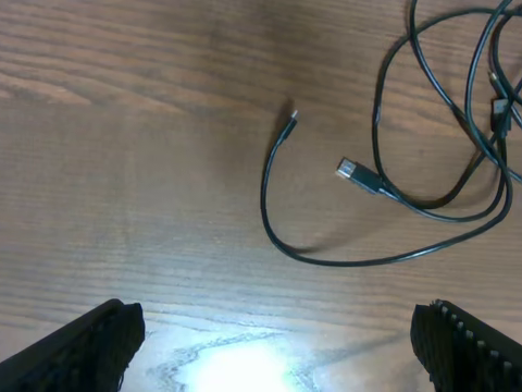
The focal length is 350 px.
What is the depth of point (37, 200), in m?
0.28
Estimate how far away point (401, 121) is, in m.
0.32
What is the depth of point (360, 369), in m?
0.30
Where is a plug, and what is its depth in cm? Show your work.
Location: (357, 173)
Endpoints: (339, 163), (381, 187)
Apparent size = sqrt((381 - 339)**2 + (187 - 163)**2) = 48 px
Physical size ~ 4.4 cm
Depth = focal length * physical size / apparent size = 350 * 4.4 / 48 = 32.1 cm
